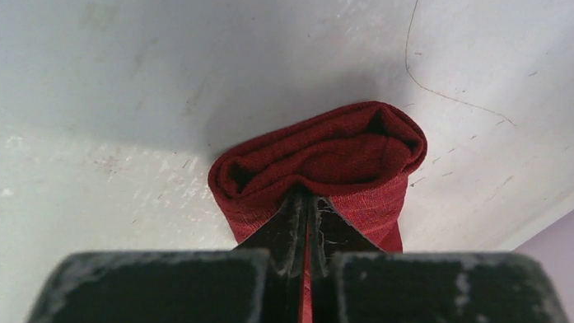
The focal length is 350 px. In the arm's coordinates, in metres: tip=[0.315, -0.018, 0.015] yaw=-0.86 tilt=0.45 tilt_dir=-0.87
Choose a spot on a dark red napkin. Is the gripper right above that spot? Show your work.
Dark red napkin: at (350, 152)
Spot straight below the gripper: (300, 171)
Error right in the image ≈ 0.013 m
Error up in the image ≈ 0.023 m
Image right, in the arm's axes = (cos(yaw), sin(yaw)) = (cos(-0.86), sin(-0.86)) = (0.652, -0.758)
Image up, in the arm's axes = (-sin(yaw), cos(yaw)) = (0.758, 0.652)
Move = error right × image right + error up × image up = 0.013 × (0.652, -0.758) + 0.023 × (0.758, 0.652) = (0.026, 0.005) m
Goal = tip + move = (0.315, -0.018) + (0.026, 0.005) = (0.341, -0.013) m
Distance to move = √(0.026² + 0.005²) = 0.026 m
Lined up (within 0.02 m)? 0.026 ≥ 0.02, so no
